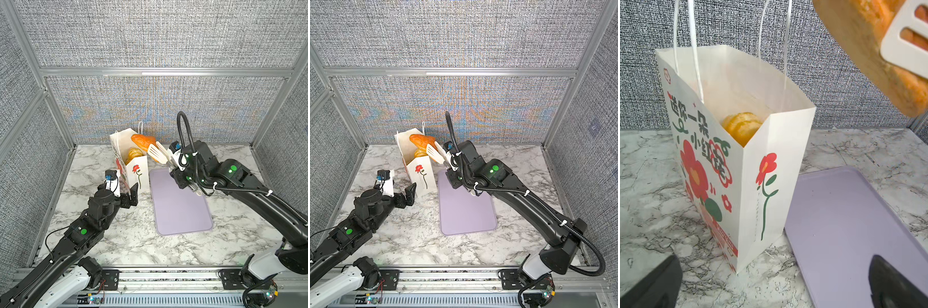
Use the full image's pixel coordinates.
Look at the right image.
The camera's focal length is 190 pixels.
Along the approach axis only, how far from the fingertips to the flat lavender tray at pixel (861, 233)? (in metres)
0.236 metres
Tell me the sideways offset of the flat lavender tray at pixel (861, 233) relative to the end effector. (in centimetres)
19.3 centimetres right
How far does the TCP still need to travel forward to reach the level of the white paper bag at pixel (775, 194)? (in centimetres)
16.0 centimetres
